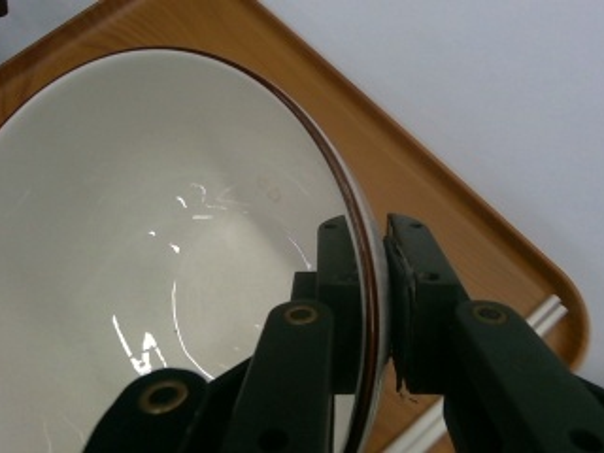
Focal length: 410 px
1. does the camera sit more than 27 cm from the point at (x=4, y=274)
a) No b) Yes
a
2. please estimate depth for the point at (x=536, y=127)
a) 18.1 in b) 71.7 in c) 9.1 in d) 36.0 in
c
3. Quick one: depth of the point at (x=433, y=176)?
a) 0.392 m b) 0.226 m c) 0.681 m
b
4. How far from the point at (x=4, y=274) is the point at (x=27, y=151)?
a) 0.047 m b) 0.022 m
a
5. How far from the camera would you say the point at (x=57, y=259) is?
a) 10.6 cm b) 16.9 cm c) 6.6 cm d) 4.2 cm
b
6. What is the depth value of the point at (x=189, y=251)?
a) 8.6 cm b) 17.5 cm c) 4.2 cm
b
